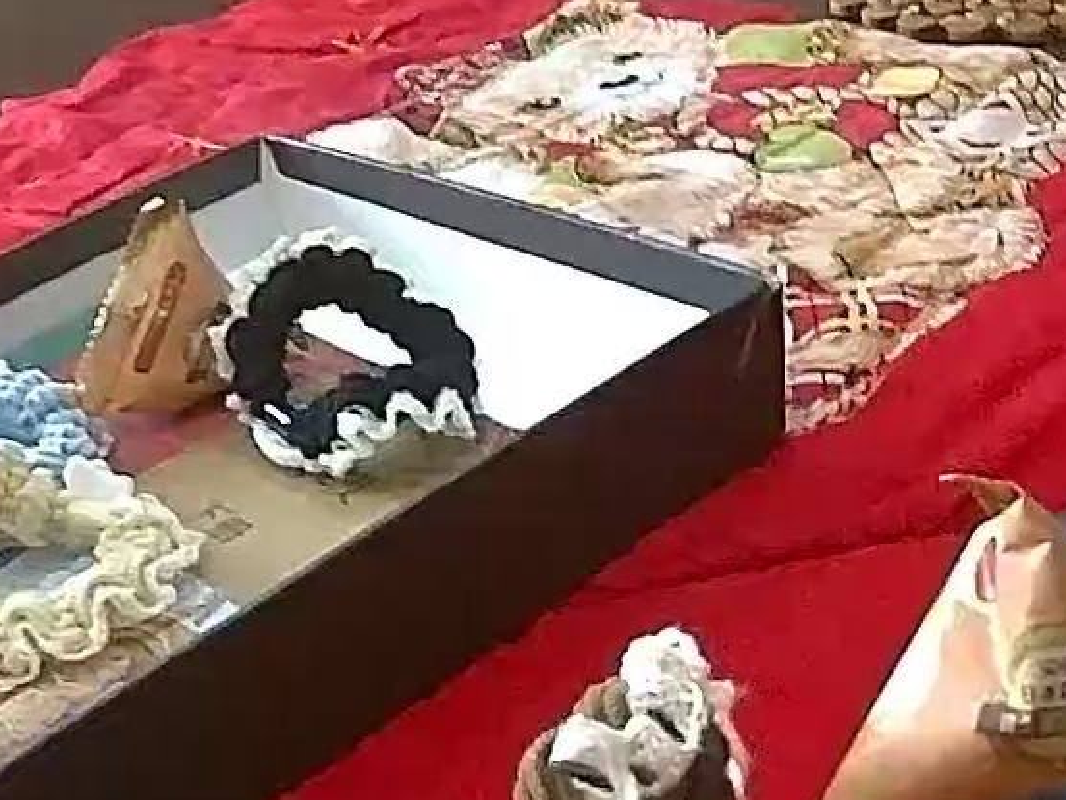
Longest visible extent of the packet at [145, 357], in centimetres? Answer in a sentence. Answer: I'd say 5.6cm.
